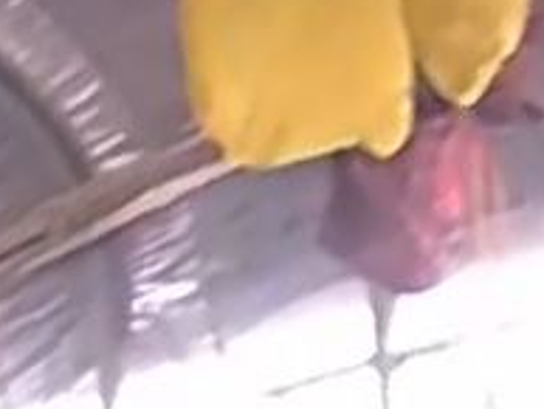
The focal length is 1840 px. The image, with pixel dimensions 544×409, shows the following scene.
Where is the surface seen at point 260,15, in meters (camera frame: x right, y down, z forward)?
(-0.008, -0.140, 1.361)

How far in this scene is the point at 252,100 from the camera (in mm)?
1394

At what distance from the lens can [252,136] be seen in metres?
1.413

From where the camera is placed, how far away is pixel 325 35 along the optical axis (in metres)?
1.358

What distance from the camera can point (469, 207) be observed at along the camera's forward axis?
273.5 centimetres

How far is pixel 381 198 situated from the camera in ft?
5.705

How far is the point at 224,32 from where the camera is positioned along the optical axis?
1.437 meters

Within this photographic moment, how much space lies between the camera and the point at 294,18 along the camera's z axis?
1.356 metres

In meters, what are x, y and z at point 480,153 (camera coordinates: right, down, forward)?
(0.299, -0.074, 2.685)

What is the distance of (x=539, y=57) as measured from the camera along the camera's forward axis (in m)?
1.956

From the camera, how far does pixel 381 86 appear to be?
1376 mm

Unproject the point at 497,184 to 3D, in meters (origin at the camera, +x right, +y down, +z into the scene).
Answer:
(0.329, -0.029, 2.730)
